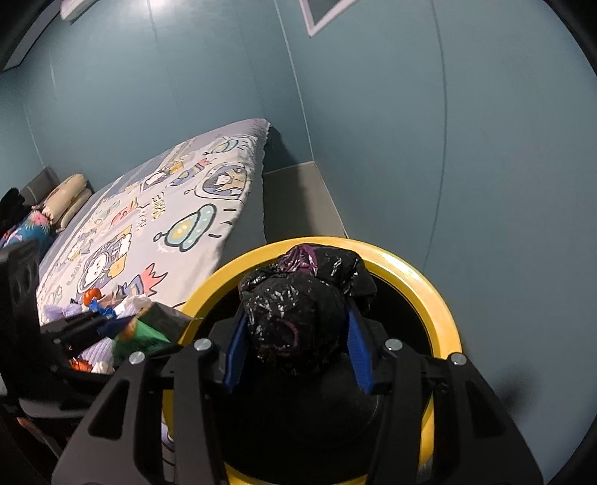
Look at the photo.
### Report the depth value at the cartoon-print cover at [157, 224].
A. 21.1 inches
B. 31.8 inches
A.

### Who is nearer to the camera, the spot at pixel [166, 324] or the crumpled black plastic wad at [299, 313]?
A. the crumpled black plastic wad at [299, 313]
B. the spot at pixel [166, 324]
A.

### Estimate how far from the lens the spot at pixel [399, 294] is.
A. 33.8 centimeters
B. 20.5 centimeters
B.

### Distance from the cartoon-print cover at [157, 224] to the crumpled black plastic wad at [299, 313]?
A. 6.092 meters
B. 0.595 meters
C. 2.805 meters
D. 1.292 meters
B.

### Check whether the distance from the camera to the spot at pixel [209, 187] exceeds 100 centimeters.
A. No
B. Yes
A.

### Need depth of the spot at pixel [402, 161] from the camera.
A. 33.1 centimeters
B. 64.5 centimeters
A.

